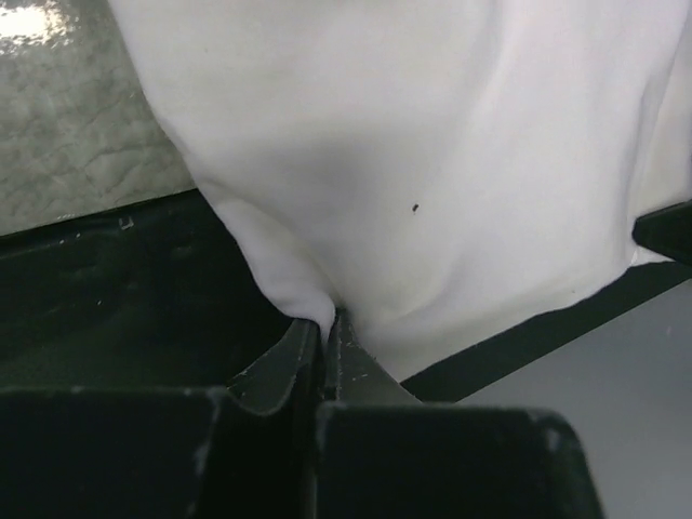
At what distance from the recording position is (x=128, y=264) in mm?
126

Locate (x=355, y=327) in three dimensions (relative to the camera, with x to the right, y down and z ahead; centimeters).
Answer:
(0.4, 2.4, 15.6)

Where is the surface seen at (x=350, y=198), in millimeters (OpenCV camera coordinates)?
(2, -21, 143)

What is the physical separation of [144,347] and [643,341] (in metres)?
0.276

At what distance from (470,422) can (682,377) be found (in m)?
0.347

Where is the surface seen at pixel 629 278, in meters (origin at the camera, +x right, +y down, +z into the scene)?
(0.153, 0.009, 0.224)

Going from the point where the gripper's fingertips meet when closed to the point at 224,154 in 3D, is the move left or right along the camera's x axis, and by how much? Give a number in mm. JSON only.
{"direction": "left", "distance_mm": 29}

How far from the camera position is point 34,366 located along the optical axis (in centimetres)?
12.1

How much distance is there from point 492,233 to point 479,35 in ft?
0.231

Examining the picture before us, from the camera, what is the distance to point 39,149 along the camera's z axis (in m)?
0.111

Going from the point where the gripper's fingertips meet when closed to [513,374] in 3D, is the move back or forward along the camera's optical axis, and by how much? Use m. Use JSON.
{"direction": "forward", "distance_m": 0.061}

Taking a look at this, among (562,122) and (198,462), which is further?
(562,122)

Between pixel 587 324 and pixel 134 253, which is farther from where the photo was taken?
pixel 587 324

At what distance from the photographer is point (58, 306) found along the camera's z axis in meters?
0.121

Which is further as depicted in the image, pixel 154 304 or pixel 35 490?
pixel 154 304

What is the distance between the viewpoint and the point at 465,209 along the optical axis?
15.9 centimetres

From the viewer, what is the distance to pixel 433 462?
0.099 ft

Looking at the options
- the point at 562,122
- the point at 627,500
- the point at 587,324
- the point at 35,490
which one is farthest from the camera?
the point at 627,500

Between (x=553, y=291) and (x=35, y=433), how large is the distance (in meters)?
0.191

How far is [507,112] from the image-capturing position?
156 mm

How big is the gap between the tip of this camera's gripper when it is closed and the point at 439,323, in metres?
0.046

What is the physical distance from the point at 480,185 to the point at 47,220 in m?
0.141

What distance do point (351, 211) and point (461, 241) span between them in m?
0.046

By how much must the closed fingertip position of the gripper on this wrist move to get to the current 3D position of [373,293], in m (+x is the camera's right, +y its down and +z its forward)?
(0.017, -0.006, 0.005)

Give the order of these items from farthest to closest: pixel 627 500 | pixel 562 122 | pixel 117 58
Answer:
1. pixel 627 500
2. pixel 562 122
3. pixel 117 58

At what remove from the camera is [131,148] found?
0.119 metres

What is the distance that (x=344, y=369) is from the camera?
8.7cm
